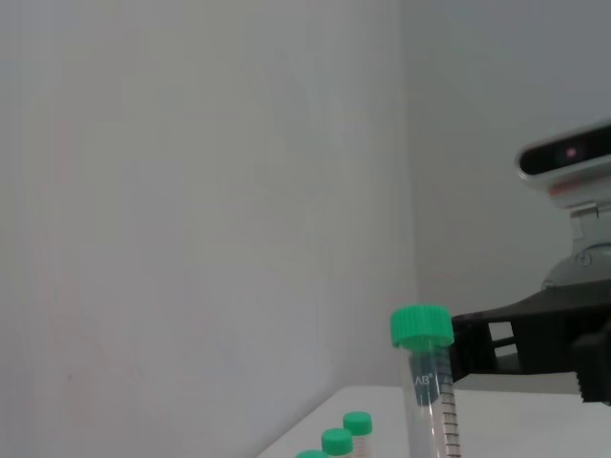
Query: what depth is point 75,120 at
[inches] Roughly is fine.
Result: That's 18 inches.
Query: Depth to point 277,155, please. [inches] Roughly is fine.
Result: About 27 inches.
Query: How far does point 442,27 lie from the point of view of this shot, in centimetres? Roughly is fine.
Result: Point 442,27 sits about 96 centimetres away.
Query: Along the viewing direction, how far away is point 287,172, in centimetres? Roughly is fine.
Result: Looks like 70 centimetres.
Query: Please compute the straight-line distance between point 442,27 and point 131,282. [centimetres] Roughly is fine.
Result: The distance is about 71 centimetres.
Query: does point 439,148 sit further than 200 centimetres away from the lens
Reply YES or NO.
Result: NO
